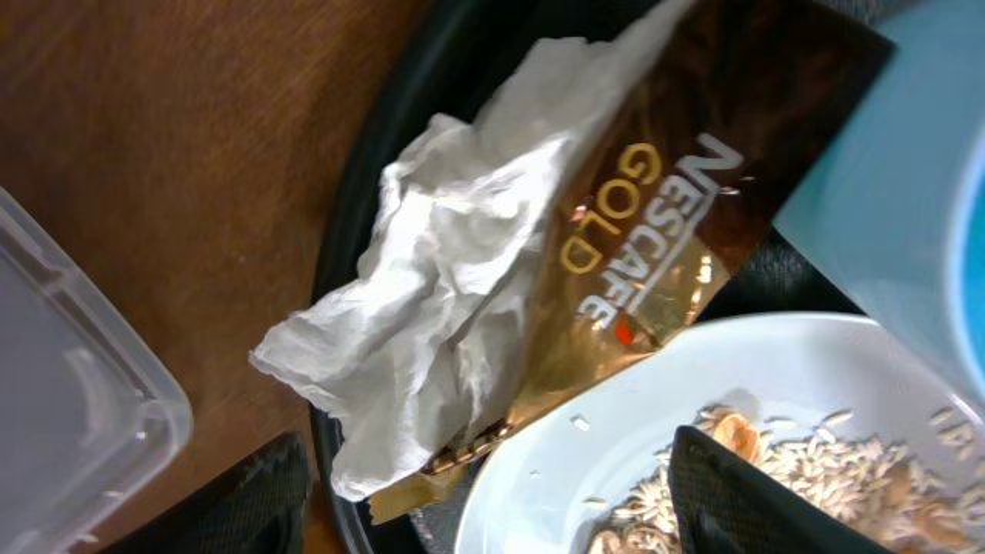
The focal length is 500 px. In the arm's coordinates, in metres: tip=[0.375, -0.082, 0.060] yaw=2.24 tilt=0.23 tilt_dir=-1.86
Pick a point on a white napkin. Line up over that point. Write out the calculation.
White napkin: pixel (397, 354)
Spot straight below the gripper: (503, 397)
Offset right in the image ≈ -0.028 m
Offset up in the image ≈ 0.005 m
Image right, in the arm's axes = (cos(yaw), sin(yaw)) = (cos(2.24), sin(2.24)) = (-0.620, 0.784)
Image up, in the arm's axes = (-sin(yaw), cos(yaw)) = (-0.784, -0.620)
Move = offset right · image right + offset up · image up = -0.028 · (-0.620, 0.784) + 0.005 · (-0.784, -0.620) = (0.013, -0.025) m
New position = tip + move = (0.375, -0.082) + (0.013, -0.025) = (0.388, -0.107) m
Length of the move = √(0.013² + (-0.025)²) = 0.028 m
Lined up already (within 0.02 m)? 0.028 ≥ 0.02, so no
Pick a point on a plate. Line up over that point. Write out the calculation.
Plate: pixel (798, 367)
Spot straight below the gripper: (503, 397)
Offset right in the image ≈ 0.083 m
Offset up in the image ≈ -0.006 m, after correcting for the viewing angle (in raw pixels, the point is above the landing spot)
Image right, in the arm's axes = (cos(yaw), sin(yaw)) = (cos(2.24), sin(2.24)) = (-0.620, 0.784)
Image up, in the arm's axes = (-sin(yaw), cos(yaw)) = (-0.784, -0.620)
Move = offset right · image right + offset up · image up = 0.083 · (-0.620, 0.784) + (-0.006) · (-0.784, -0.620) = (-0.047, 0.069) m
New position = tip + move = (0.375, -0.082) + (-0.047, 0.069) = (0.328, -0.013) m
Length of the move = √((-0.047)² + 0.069²) = 0.083 m
Lined up already (within 0.02 m)? 0.083 ≥ 0.02, so no
